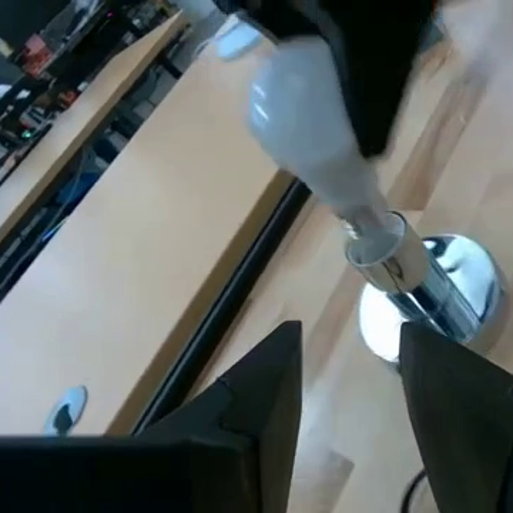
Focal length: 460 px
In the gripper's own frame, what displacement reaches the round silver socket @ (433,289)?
right by 0.062m; down by 0.054m; forward by 0.154m
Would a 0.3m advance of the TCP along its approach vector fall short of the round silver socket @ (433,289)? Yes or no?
no
